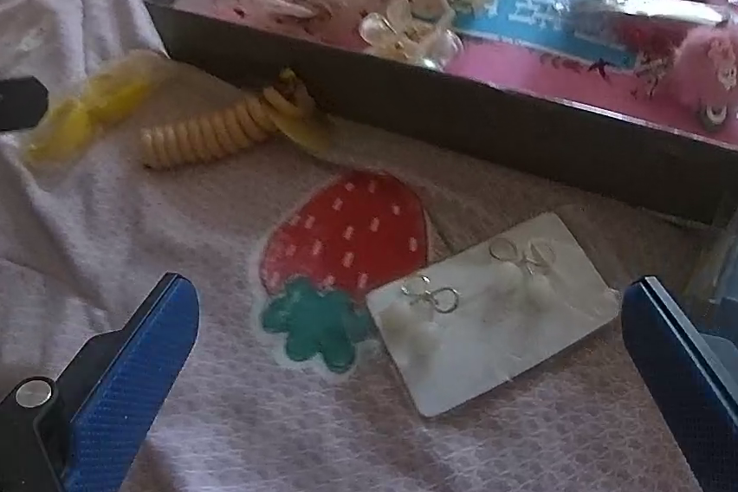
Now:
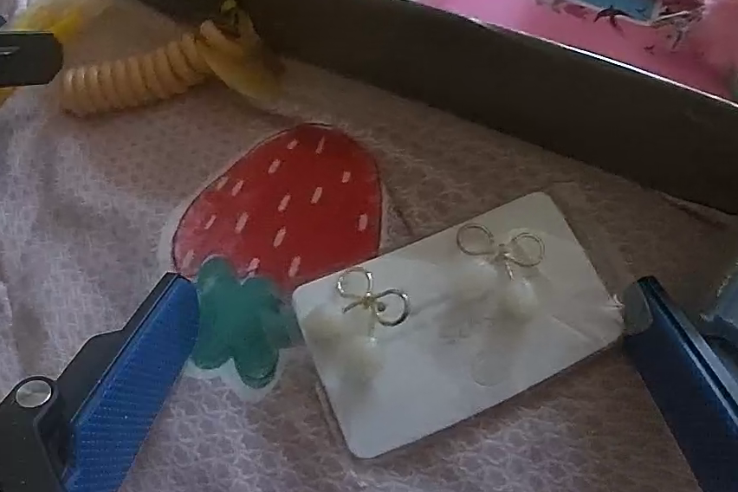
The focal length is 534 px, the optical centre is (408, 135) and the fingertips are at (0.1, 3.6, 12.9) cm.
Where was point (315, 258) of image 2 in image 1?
[378, 272]
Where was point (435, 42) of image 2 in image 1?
[459, 103]
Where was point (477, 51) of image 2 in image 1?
[494, 109]
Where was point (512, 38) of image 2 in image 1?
[520, 98]
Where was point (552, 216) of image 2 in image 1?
[560, 229]
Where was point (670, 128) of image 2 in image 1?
[650, 159]
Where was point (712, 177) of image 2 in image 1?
[686, 194]
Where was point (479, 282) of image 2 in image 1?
[508, 280]
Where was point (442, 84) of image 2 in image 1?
[467, 134]
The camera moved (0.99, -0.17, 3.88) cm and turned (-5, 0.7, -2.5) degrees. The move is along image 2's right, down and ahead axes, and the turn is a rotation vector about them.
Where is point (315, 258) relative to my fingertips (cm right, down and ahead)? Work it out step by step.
Match in image 1: (378, 272)
Lens distortion: small
With the camera's turn undone = (378, 272) rotated by (5, -0.7, 2.5) degrees = (367, 222)
Parallax in x = 367 - 315 = 52 px
Pixels from centre = 367 - 408 = -41 px
Depth = (focal length × move right - pixels from centre × move ahead) / parallax = (534 × 0.99 - (-41) × 3.88) / 52 = (528.66 - (-159.08)) / 52 = 687.74 / 52 = 13.2 cm
Right of the camera = (x - centre x) × depth / focal length = (315 - 408) × 13.2 / 534 = -2.3 cm
Down from the camera = (y - centre y) × depth / focal length = (258 - 135) × 13.2 / 534 = 3.0 cm
Offset = (right, down, depth) - fingertips = (-2.3, 3.0, 13.2) - (0.1, 3.6, 12.9) = (-2.4, -0.6, 0.3) cm
If I closed now, would that point be between the fingertips? maybe
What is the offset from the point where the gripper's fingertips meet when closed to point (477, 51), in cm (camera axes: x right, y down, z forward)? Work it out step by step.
Match in image 1: (494, 109)
Lens distortion: small
With the camera's turn undone = (494, 109) rotated by (5, -0.7, 2.5) degrees = (490, 66)
Parallax in y = 66 - 51 = 15 px
Pixels from centre = 66 - 135 = -69 px
Depth = (focal length × move down - pixels from centre × move ahead) / parallax = (534 × (-0.17) - (-69) × 3.88) / 15 = (-90.78 - (-267.72)) / 15 = 176.94 / 15 = 11.8 cm
Right of the camera = (x - centre x) × depth / focal length = (477 - 408) × 11.8 / 534 = 1.5 cm
Down from the camera = (y - centre y) × depth / focal length = (51 - 135) × 11.8 / 534 = -1.9 cm
Offset = (right, down, depth) - fingertips = (1.5, -1.9, 11.8) - (0.1, 3.6, 12.9) = (1.4, -5.5, -1.1) cm
If I closed now, would that point be between the fingertips? no
